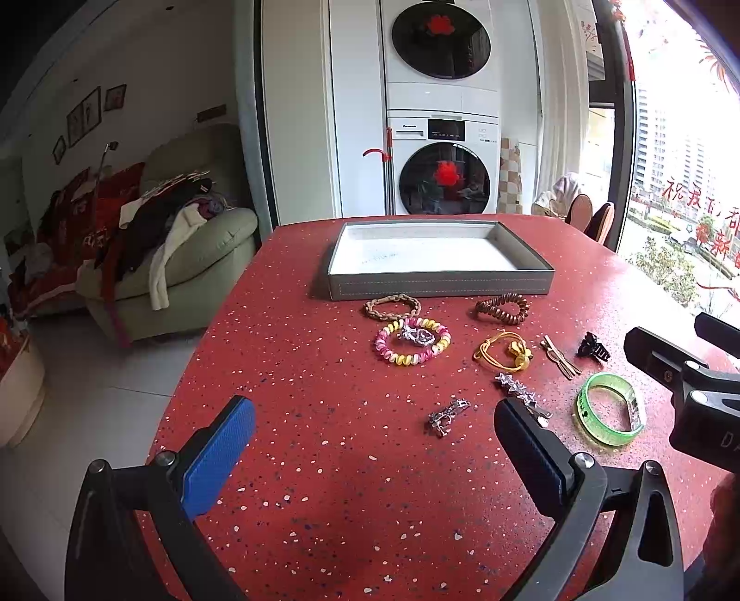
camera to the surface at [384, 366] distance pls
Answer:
250 mm.
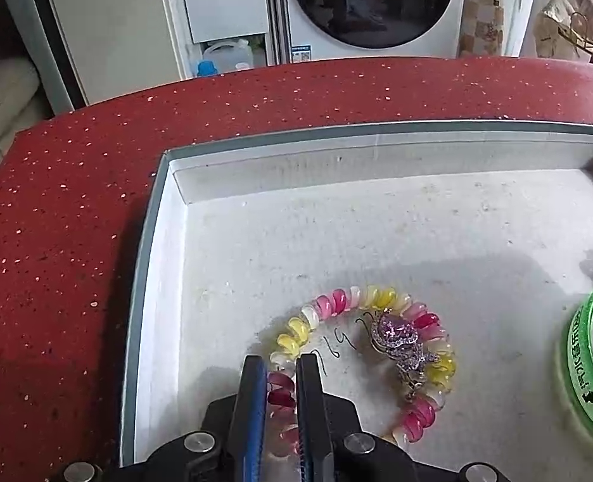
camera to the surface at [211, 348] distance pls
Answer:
146 mm.
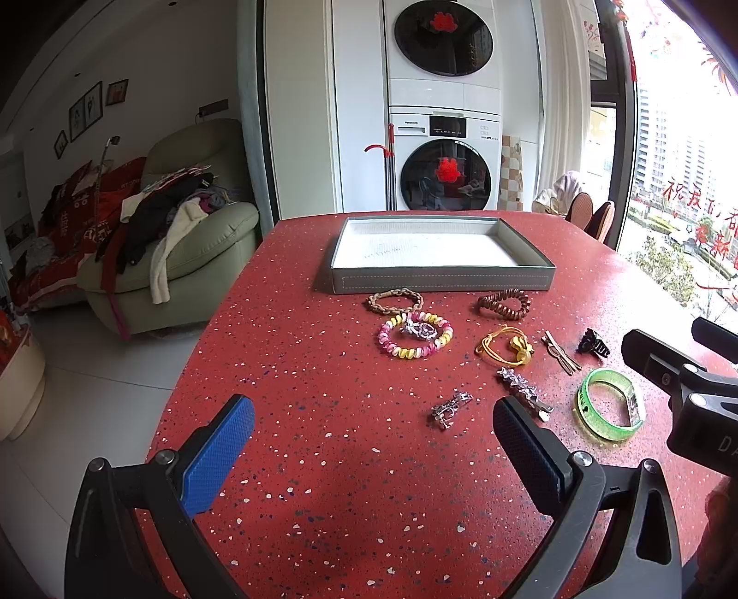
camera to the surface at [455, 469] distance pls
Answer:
163 mm.
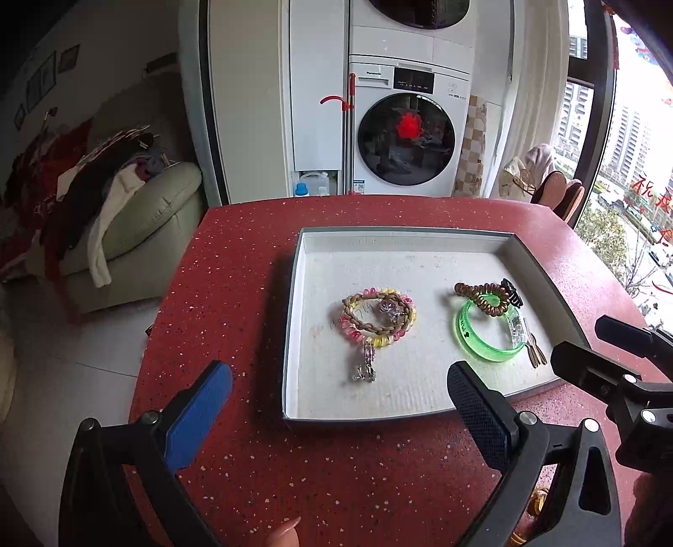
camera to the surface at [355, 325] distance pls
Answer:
218 mm.
